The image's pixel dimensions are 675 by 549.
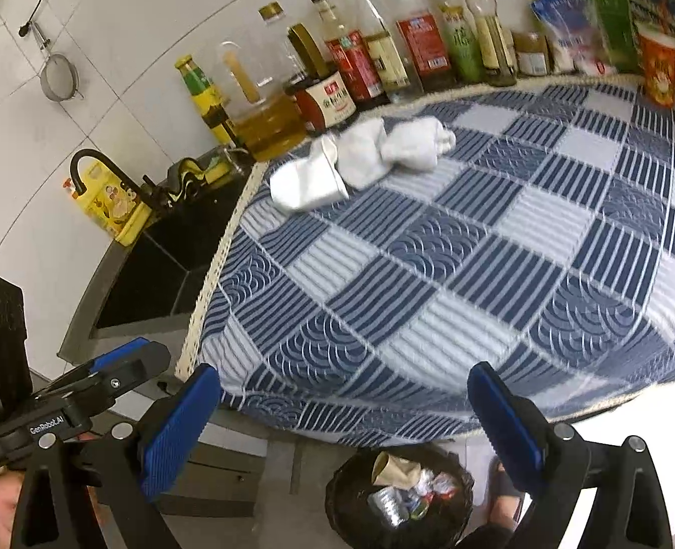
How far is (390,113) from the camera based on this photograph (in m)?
0.459

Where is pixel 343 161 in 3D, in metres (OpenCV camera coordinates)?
(0.006, -0.134, 0.348)

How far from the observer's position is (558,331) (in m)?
0.172

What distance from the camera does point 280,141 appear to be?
0.517m

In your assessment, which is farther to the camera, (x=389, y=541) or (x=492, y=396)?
(x=389, y=541)

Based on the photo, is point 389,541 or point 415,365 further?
point 389,541

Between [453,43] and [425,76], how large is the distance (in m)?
0.084

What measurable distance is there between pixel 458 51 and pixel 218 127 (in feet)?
1.550

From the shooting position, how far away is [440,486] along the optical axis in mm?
432

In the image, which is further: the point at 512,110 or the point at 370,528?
the point at 370,528

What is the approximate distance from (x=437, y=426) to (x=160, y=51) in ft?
2.842

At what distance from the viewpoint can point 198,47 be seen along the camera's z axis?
44.9 cm

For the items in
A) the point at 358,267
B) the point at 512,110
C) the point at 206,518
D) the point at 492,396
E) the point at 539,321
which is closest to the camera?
the point at 492,396

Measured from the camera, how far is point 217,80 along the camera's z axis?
0.499m

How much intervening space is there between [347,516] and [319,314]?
0.438 m

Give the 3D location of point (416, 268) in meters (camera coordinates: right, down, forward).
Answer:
(0.067, -0.005, 0.258)

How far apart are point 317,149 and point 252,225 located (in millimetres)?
137

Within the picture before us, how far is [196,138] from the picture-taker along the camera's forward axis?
2.083 feet

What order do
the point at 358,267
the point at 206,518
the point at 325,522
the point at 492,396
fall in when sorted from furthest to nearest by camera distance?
the point at 325,522 > the point at 206,518 > the point at 358,267 > the point at 492,396

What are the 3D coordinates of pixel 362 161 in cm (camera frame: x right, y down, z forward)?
(2.8, -12.9, 33.3)

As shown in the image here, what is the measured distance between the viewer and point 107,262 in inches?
25.12

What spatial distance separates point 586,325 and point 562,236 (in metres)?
0.083

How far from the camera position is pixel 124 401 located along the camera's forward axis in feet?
2.051
